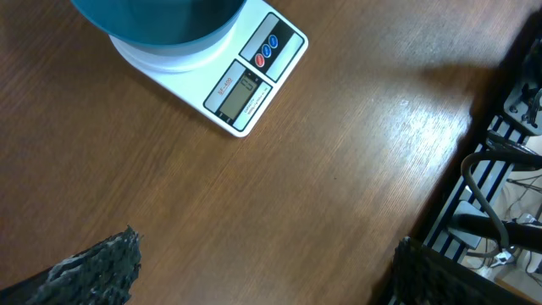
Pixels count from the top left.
What vertical offset, in the gripper frame, lies between the bowl at pixel x=161, y=17 and the gripper's approach axis? Report lengths in mm. Answer in a sentence.
In the eye-in-hand camera, the up/down gap between the gripper's aim and the bowl at pixel x=161, y=17 is 74 millimetres up.

What planar nudge makes the fingers point straight at the scale at pixel x=246, y=85? Report lengths in mm. Answer in a sentence.
Aligning the claw with the scale at pixel x=246, y=85 in the gripper's frame takes 30 millimetres to the left and 1 millimetre up.

gripper has to go right for the bowl at pixel x=161, y=17?
No

the dark rack at pixel x=500, y=169 less than 200 millimetres from the end effector fingertips
No

